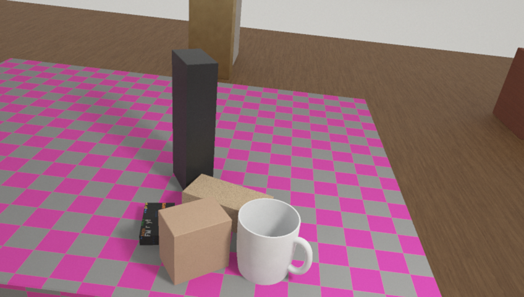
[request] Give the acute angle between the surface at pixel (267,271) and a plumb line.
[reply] around 5 degrees
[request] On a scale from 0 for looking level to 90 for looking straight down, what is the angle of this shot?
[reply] around 29 degrees
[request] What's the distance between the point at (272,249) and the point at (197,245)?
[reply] around 10 cm
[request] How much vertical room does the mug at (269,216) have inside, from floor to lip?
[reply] around 9 cm
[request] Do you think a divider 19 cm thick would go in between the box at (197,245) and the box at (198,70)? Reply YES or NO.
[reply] NO
